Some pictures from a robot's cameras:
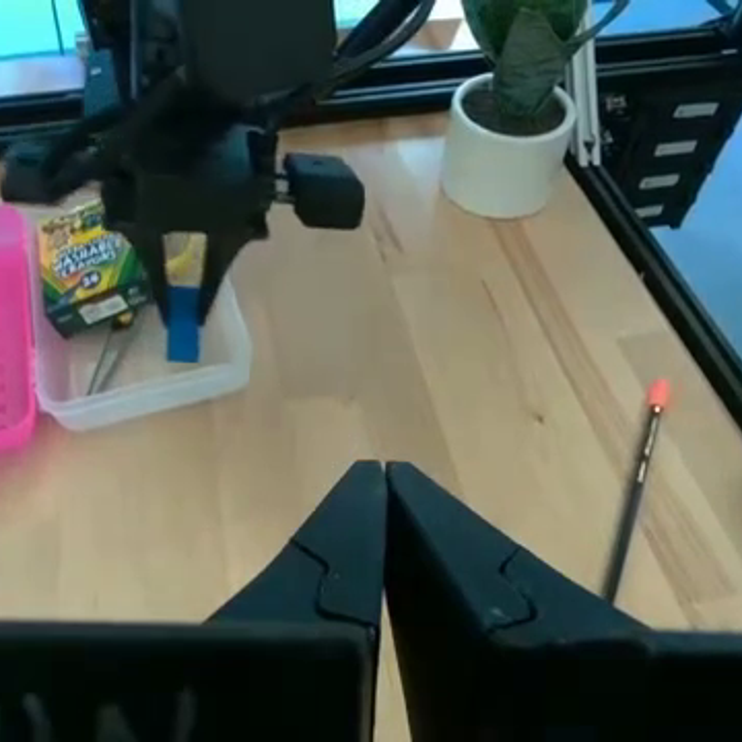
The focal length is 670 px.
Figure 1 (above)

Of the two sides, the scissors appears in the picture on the left.
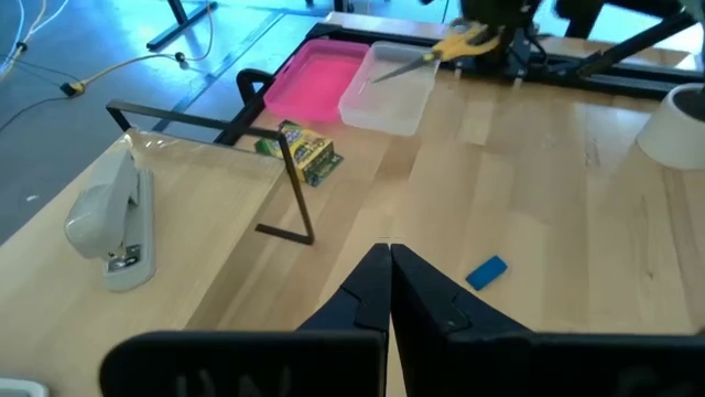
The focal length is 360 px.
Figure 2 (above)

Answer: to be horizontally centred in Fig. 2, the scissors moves left.
